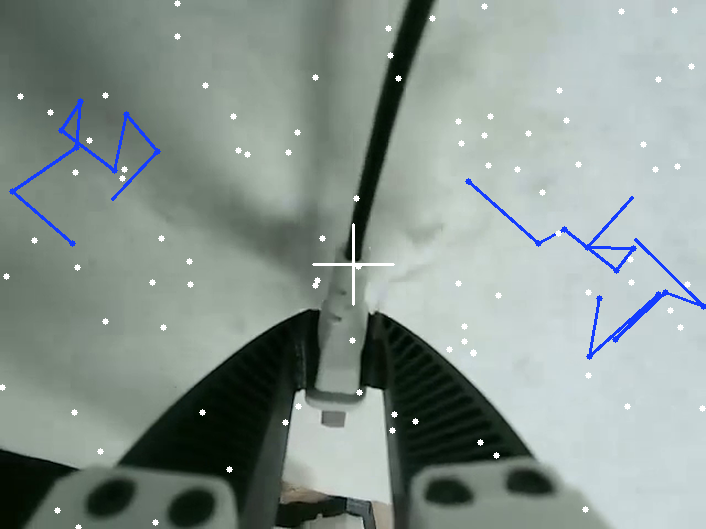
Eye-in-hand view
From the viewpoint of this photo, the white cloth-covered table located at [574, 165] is 9.5 centimeters away.
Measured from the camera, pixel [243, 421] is 9.2 centimeters away.
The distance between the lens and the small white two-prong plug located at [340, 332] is 11.4 centimeters.
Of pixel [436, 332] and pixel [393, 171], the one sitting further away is pixel [436, 332].
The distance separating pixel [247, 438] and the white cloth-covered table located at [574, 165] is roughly 7.9 centimeters.
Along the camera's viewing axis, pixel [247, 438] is 8.9 centimeters out.
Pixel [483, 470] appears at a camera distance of 7.9 centimeters.
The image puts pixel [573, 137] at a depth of 9.1 centimeters.
